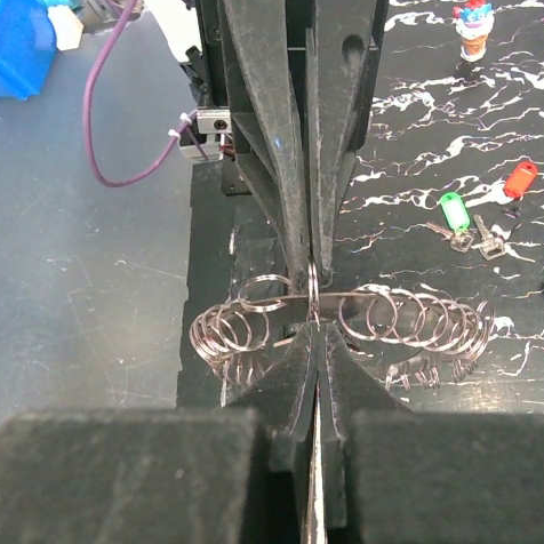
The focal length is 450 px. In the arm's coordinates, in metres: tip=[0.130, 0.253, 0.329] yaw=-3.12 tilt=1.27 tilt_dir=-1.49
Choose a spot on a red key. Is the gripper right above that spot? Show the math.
Red key: at (522, 177)
Going straight down, the gripper lands at: (378, 419)
Error right in the image: about 0.169 m
Error up in the image: about 0.250 m
Image right, in the arm's axes = (cos(yaw), sin(yaw)) = (cos(-3.12), sin(-3.12)) = (-1.000, -0.022)
Image up, in the arm's axes = (-sin(yaw), cos(yaw)) = (0.022, -1.000)
Move = error right * image right + error up * image up = 0.169 * (-1.000, -0.022) + 0.250 * (0.022, -1.000) = (-0.164, -0.254) m
New position = tip + move = (0.130, 0.253) + (-0.164, -0.254) = (-0.034, -0.001) m
Length of the move = sqrt((-0.164)^2 + (-0.254)^2) = 0.302 m
Lined up (within 0.02 m)? 0.302 >= 0.02, so no
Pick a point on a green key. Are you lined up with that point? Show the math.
Green key: at (454, 209)
Going straight down, the gripper lands at: (378, 419)
Error right in the image: about 0.092 m
Error up in the image: about 0.218 m
Image right, in the arm's axes = (cos(yaw), sin(yaw)) = (cos(-3.12), sin(-3.12)) = (-1.000, -0.022)
Image up, in the arm's axes = (-sin(yaw), cos(yaw)) = (0.022, -1.000)
Move = error right * image right + error up * image up = 0.092 * (-1.000, -0.022) + 0.218 * (0.022, -1.000) = (-0.087, -0.220) m
New position = tip + move = (0.130, 0.253) + (-0.087, -0.220) = (0.043, 0.033) m
Length of the move = sqrt((-0.087)^2 + (-0.220)^2) = 0.237 m
Lined up (within 0.02 m)? 0.237 >= 0.02, so no
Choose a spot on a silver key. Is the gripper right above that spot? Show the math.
Silver key: at (492, 249)
Going straight down, the gripper lands at: (378, 419)
Error right in the image: about 0.127 m
Error up in the image: about 0.168 m
Image right, in the arm's axes = (cos(yaw), sin(yaw)) = (cos(-3.12), sin(-3.12)) = (-1.000, -0.022)
Image up, in the arm's axes = (-sin(yaw), cos(yaw)) = (0.022, -1.000)
Move = error right * image right + error up * image up = 0.127 * (-1.000, -0.022) + 0.168 * (0.022, -1.000) = (-0.123, -0.171) m
New position = tip + move = (0.130, 0.253) + (-0.123, -0.171) = (0.007, 0.082) m
Length of the move = sqrt((-0.123)^2 + (-0.171)^2) = 0.211 m
Lined up (within 0.02 m)? 0.211 >= 0.02, so no
